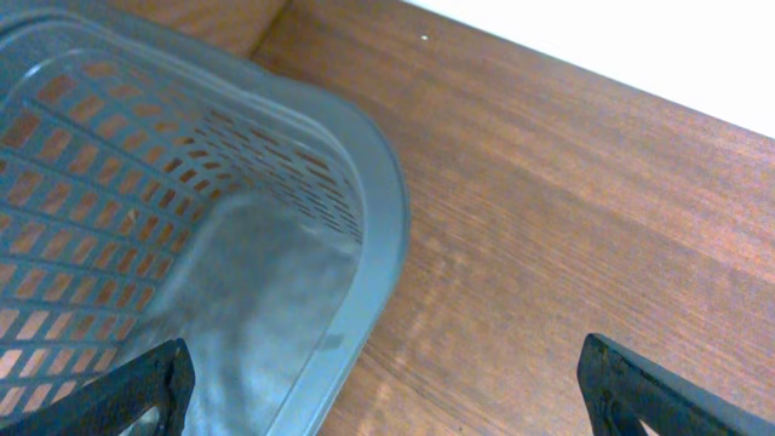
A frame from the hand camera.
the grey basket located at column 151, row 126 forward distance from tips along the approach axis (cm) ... 27
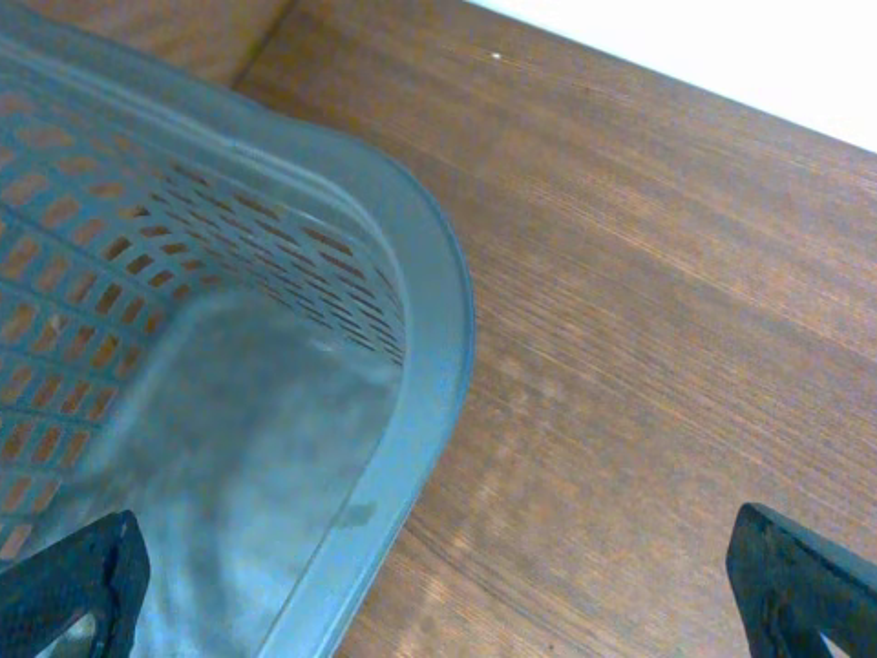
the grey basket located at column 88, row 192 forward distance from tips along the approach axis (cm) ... 28
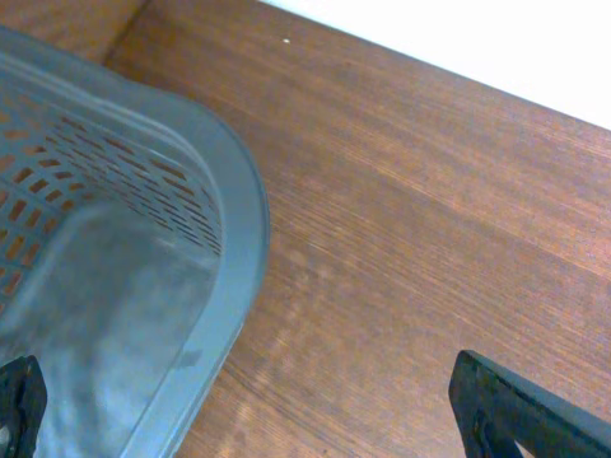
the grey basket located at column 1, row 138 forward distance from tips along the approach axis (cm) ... 26
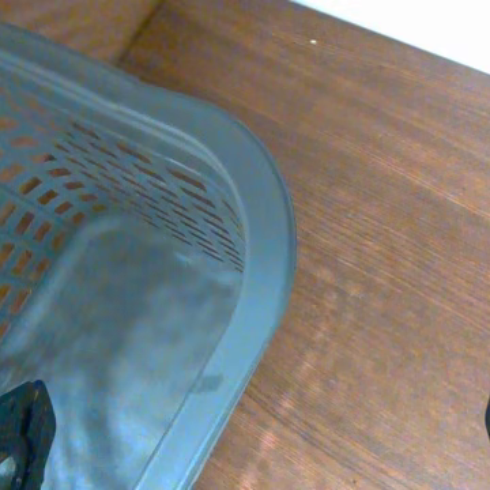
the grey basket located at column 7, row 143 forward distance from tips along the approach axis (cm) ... 28
